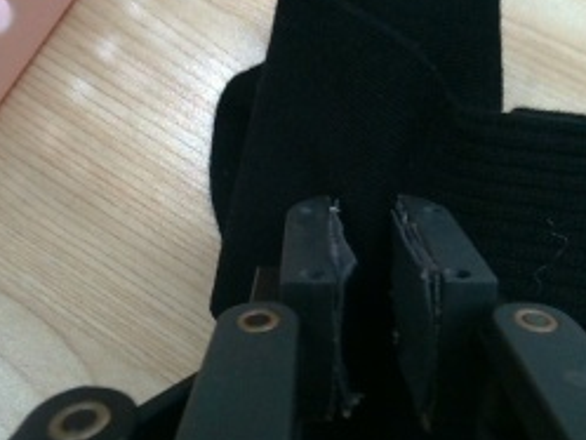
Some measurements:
Quick one: depth of the spot at <97, 90>, in mm? Answer: About 147 millimetres
how far away is the spot at <264, 220> from the camera in this shot
Give it in mm. Answer: About 116 millimetres
Estimate how far from the lens the spot at <45, 198> is. Give it in mm. Answer: About 145 millimetres
Along the viewing direction, how far away is the spot at <161, 154>, in mm? Answer: About 145 millimetres
